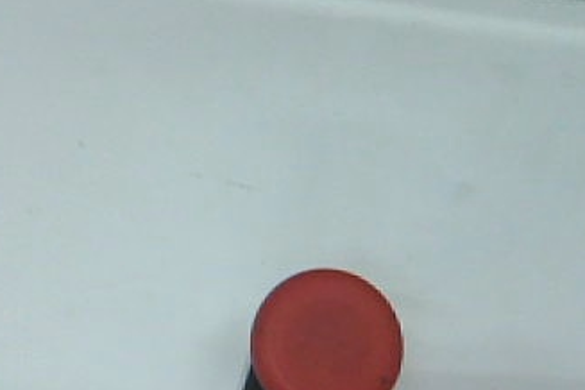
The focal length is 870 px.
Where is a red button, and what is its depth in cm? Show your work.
Pixel: (328, 331)
Edge pixels: (251, 347), (401, 347)
Size in the image = 401 - 251 = 150 px
Actual size ≈ 3.8 cm
Distance = focal length × actual size / size in the image = 870 × 3.8 / 150 = 22.0 cm
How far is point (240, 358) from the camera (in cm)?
29.2
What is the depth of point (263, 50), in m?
0.324
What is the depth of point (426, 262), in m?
0.313
